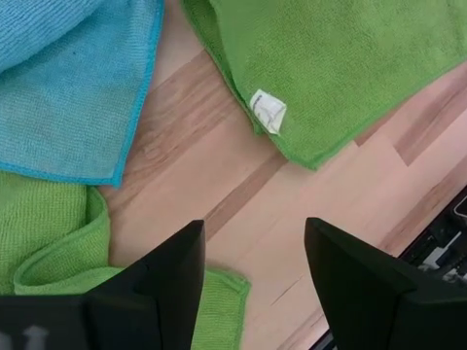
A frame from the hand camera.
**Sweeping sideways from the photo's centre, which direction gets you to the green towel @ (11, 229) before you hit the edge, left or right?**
left

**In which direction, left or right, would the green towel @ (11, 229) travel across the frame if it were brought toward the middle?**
right

